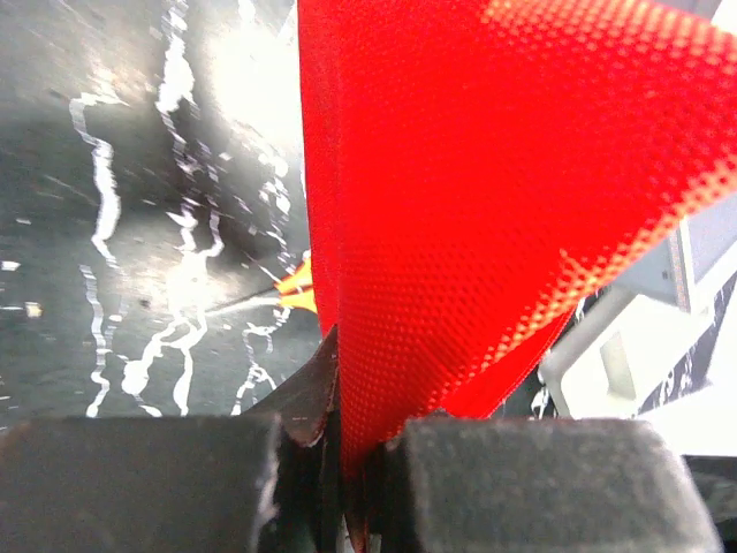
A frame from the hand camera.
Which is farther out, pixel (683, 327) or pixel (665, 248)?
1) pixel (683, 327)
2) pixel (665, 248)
1
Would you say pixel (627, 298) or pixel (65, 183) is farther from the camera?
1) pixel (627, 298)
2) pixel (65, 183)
1
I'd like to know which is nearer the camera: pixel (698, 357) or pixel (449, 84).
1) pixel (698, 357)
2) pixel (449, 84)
2
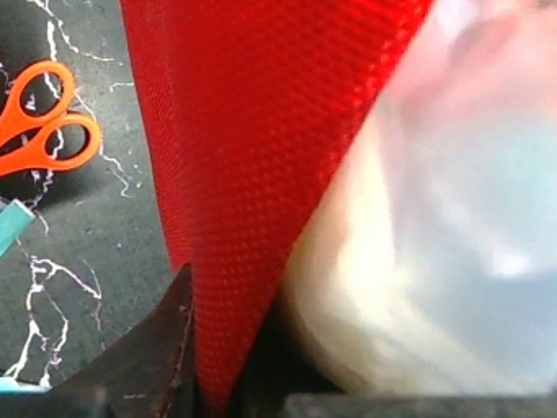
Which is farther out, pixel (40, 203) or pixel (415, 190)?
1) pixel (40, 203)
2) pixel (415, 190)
1
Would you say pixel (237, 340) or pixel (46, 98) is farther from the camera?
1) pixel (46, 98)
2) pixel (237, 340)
1
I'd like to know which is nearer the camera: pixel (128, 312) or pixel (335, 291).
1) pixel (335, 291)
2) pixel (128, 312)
1
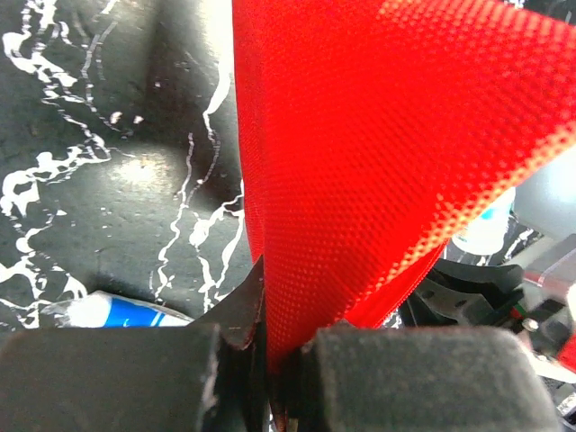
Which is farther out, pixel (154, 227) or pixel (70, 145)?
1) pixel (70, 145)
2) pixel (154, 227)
2
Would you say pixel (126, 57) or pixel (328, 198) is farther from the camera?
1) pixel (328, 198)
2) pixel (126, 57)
2
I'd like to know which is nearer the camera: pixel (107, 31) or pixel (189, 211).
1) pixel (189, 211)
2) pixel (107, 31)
2
